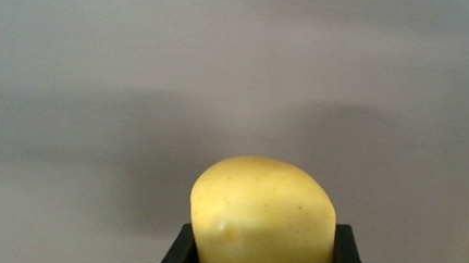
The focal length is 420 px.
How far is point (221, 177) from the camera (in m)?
0.13
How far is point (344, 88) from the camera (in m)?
0.23
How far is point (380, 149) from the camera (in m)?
0.24
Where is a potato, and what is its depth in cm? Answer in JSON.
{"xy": [262, 215], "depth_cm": 12.1}
